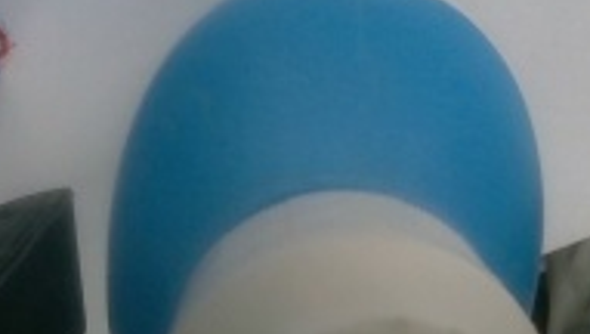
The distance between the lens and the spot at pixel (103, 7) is 8.8 inches.
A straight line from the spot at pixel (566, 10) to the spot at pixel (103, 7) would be 6.2 inches long.
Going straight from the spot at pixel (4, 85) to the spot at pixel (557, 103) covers 7.6 inches.
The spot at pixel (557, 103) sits 9.5 inches from the camera.
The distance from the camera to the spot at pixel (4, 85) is 9.0 inches.
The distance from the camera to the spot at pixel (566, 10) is 9.1 inches.
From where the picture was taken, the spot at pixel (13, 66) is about 8.9 inches away.
